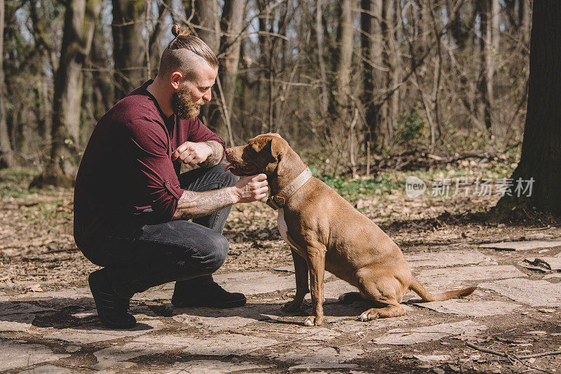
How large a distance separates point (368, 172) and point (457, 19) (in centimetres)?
769

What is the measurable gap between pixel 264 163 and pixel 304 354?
4.66 ft

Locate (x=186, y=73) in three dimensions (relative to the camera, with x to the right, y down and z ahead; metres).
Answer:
(-0.66, -0.80, 3.65)

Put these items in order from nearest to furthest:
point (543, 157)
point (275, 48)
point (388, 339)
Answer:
point (388, 339) < point (543, 157) < point (275, 48)

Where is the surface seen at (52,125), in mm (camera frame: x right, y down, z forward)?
(-6163, -1652, 14070)

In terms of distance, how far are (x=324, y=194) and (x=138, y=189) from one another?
133 cm

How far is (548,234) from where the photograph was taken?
5910 millimetres

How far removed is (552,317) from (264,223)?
16.3ft

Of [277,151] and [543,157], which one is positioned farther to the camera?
[543,157]

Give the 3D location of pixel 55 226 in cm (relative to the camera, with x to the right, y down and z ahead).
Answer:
(-376, 65, 866)

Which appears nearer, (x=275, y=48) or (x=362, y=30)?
(x=275, y=48)

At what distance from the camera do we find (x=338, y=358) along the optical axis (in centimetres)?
293

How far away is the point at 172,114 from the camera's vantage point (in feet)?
12.9

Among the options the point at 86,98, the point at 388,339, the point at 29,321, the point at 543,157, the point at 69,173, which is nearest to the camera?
the point at 388,339

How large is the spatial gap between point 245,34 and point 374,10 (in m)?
6.02

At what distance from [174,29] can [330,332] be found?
2450 millimetres

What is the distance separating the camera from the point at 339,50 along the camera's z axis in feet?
52.4

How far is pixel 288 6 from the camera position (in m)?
9.86

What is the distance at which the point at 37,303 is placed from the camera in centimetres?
433

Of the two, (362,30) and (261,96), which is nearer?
(362,30)

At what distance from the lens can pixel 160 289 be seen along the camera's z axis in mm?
4801

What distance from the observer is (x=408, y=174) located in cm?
1084

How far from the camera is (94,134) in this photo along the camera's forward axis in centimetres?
359
